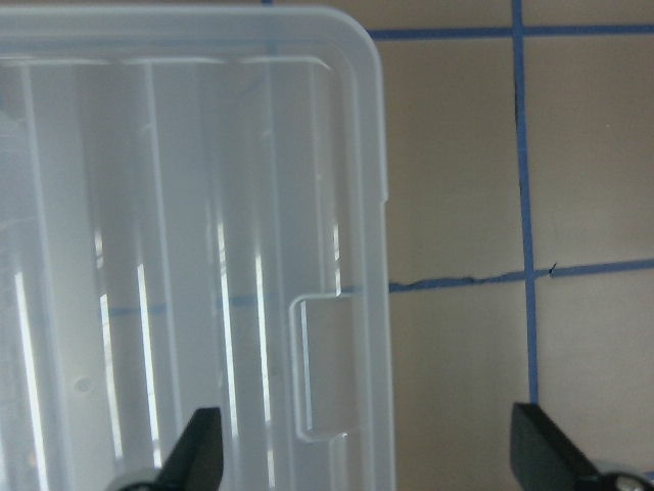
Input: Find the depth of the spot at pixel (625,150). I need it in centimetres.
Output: 47.8 cm
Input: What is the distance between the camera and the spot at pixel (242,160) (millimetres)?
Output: 432 mm
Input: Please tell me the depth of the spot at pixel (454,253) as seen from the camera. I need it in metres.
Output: 0.464 m
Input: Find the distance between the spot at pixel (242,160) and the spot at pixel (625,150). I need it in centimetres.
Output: 38.3 cm
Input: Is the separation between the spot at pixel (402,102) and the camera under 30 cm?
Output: No
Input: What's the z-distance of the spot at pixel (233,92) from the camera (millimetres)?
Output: 426 mm
